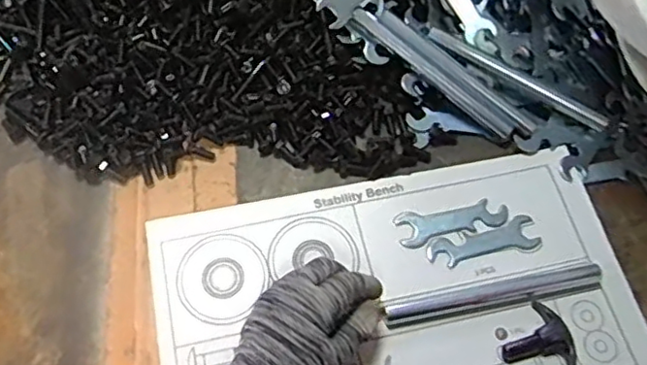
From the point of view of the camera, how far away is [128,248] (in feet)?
1.694

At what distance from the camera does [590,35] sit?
598 mm

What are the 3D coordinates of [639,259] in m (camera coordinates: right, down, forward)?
(0.268, 0.065, 0.542)

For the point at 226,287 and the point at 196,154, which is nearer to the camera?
the point at 226,287

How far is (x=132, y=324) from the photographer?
489mm

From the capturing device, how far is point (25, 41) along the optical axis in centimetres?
57.1

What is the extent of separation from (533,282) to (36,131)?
1.460 ft

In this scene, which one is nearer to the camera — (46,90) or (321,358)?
(321,358)

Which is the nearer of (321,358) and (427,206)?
(321,358)

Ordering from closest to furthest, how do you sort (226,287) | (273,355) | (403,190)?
(273,355), (226,287), (403,190)

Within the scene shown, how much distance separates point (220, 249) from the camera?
0.516 m

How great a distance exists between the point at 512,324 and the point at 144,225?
0.311 m

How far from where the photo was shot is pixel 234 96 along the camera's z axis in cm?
56.8

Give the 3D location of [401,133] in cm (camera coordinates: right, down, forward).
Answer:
(7.0, -4.4, 57.8)

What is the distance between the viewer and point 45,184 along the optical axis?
0.544 metres

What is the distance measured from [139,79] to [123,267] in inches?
6.54

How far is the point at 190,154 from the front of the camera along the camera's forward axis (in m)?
0.560

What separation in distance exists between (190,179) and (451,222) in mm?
228

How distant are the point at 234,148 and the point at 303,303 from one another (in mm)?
188

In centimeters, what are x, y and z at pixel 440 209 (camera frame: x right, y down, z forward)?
(10.0, 2.3, 54.4)

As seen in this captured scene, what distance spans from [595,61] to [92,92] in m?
0.460

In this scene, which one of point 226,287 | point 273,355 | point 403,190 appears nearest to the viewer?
point 273,355

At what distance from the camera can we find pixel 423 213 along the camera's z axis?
542 mm
